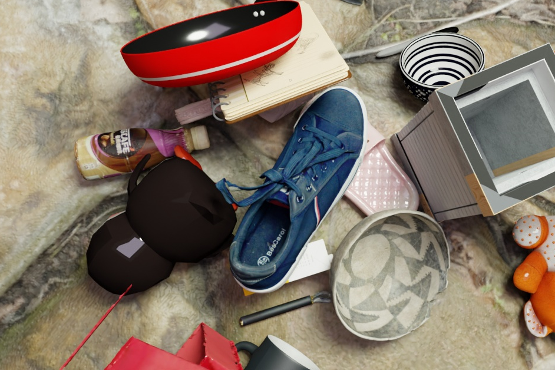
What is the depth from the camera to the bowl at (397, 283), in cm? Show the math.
Opposite edges: (390, 210), (390, 340)
Real size across the view: about 17.5 cm
Size in pixels = 340 - 210 = 130 px
Focal length: about 540 px
Depth = focal length * real size / size in pixels = 540 * 17.5 / 130 = 72.7 cm
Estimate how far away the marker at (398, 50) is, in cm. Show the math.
Opposite edges: (375, 57), (458, 28)
Real size across the view: about 13.3 cm
Size in pixels = sqrt((458 - 375)^2 + (57 - 28)^2) = 88 px
Depth = focal length * real size / size in pixels = 540 * 13.3 / 88 = 81.6 cm
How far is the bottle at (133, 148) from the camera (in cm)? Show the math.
Opposite edges: (76, 161), (208, 136)
Real size across the view: about 18.2 cm
Size in pixels = sqrt((208 - 76)^2 + (161 - 136)^2) = 134 px
Depth = focal length * real size / size in pixels = 540 * 18.2 / 134 = 73.3 cm
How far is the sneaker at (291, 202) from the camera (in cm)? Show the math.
Opposite edges: (355, 92), (234, 278)
Real size across the view: about 27.4 cm
Size in pixels = sqrt((355 - 234)^2 + (278 - 92)^2) = 222 px
Depth = focal length * real size / size in pixels = 540 * 27.4 / 222 = 66.6 cm
